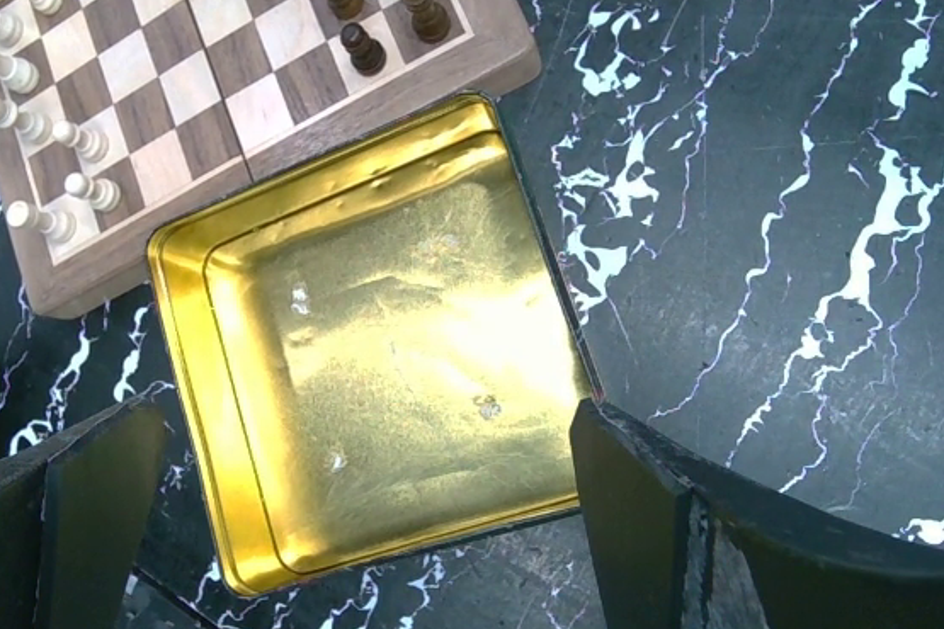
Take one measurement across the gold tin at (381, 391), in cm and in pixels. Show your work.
Real span ≈ 17.9 cm
Endpoints: (318, 159), (424, 546)
Span in pixels = √((424 − 318)² + (546 − 159)²) = 401 px
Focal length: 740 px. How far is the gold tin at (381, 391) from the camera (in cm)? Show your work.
Depth = focal length × real span ÷ span in pixels = 740 × 17.9 ÷ 401 = 33.0 cm
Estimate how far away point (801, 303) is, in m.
0.299
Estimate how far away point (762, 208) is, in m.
0.306
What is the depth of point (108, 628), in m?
0.122
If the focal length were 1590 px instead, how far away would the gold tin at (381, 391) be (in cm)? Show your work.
Depth = focal length × real span ÷ span in pixels = 1590 × 17.9 ÷ 401 = 71.0 cm
